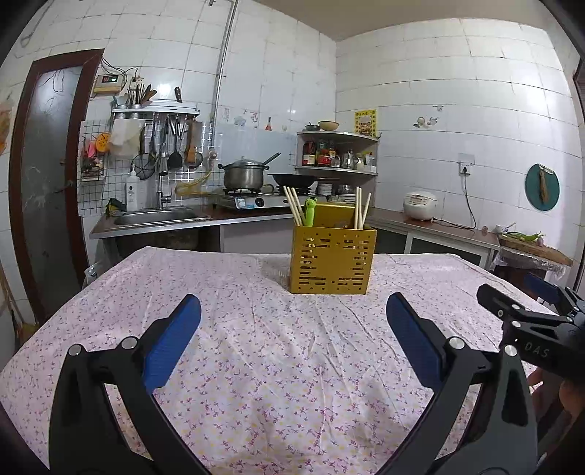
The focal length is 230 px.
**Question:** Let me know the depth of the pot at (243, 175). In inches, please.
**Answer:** 49.5 inches

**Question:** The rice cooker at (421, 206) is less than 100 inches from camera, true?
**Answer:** yep

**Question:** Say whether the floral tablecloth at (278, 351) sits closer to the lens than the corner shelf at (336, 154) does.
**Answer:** yep

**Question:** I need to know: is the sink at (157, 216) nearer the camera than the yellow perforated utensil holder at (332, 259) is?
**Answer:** nope

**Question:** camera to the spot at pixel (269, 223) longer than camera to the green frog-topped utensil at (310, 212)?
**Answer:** yep

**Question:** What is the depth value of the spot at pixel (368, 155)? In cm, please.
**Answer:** 189.7 centimeters

